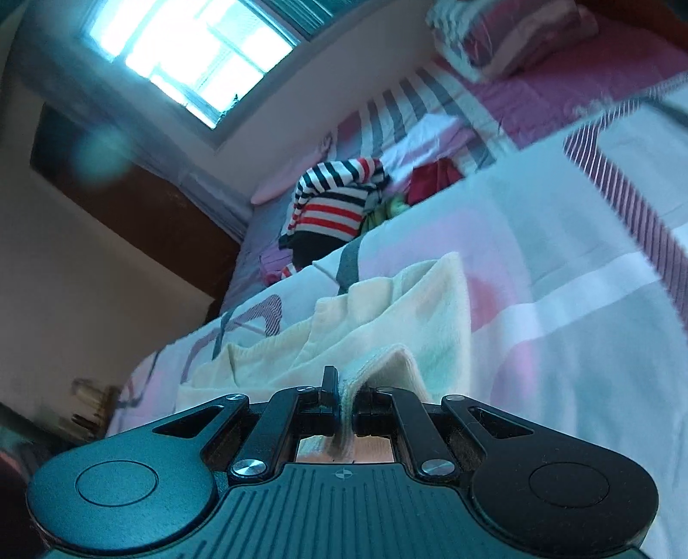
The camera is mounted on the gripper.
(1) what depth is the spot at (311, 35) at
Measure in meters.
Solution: 1.242
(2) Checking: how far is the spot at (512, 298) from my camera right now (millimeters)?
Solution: 170
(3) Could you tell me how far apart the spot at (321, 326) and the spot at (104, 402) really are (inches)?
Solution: 84.2
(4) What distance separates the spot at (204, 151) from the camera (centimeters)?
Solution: 171.0
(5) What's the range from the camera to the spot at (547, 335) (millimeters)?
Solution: 145
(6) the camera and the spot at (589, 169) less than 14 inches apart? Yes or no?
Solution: yes
